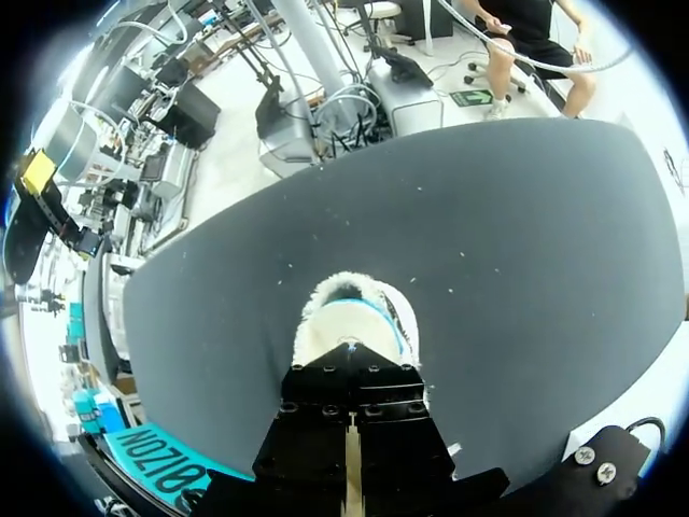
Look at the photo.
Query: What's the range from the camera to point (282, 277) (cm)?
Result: 20.7 centimeters
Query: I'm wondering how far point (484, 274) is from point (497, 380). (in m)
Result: 0.091 meters
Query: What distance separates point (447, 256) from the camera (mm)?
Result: 169 millimeters
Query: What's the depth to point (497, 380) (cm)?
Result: 14.1 centimeters
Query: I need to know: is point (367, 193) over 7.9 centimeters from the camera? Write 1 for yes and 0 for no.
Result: 1
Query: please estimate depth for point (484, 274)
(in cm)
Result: 15.8 centimeters
